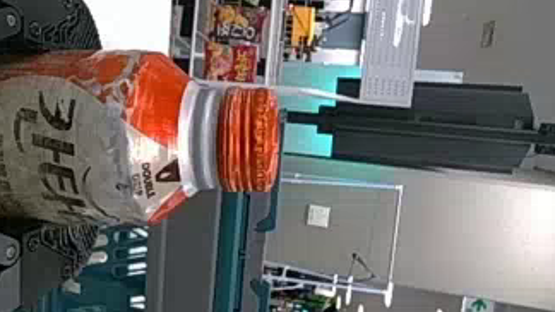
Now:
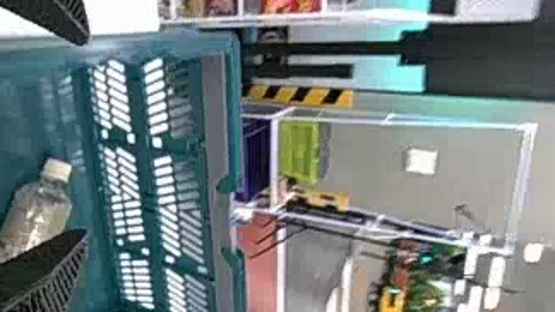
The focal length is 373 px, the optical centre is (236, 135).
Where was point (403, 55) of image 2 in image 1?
[318, 125]
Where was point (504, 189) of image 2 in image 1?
[382, 239]
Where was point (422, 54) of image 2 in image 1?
[332, 125]
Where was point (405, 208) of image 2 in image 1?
[306, 257]
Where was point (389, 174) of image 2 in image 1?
[294, 226]
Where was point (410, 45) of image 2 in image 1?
[323, 117]
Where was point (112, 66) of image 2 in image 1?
hidden
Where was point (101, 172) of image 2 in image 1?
hidden
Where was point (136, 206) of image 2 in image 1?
hidden
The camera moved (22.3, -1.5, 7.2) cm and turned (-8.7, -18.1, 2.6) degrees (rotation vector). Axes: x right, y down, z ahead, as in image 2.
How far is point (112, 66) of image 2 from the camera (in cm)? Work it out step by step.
Match in image 1: hidden, so can't triangulate
Depth ≈ 47.1 cm
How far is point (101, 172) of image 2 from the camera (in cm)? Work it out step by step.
Match in image 1: hidden, so can't triangulate
Depth ≈ 54.2 cm
